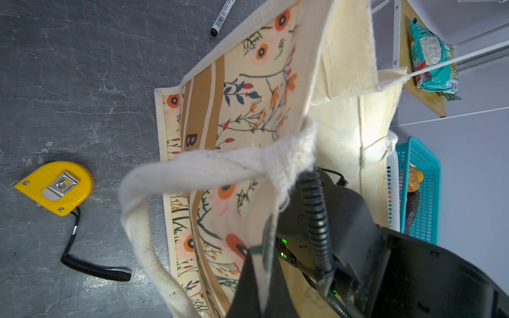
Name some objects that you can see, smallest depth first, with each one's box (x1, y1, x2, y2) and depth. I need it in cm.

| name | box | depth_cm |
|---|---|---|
| yellow tape measure | [15, 161, 94, 216] | 22.0 |
| black marker pen | [210, 0, 236, 37] | 34.4 |
| teal snack bag | [409, 19, 458, 95] | 38.8 |
| wooden shelf | [399, 0, 446, 117] | 48.2 |
| blue plastic basket | [396, 136, 440, 245] | 62.7 |

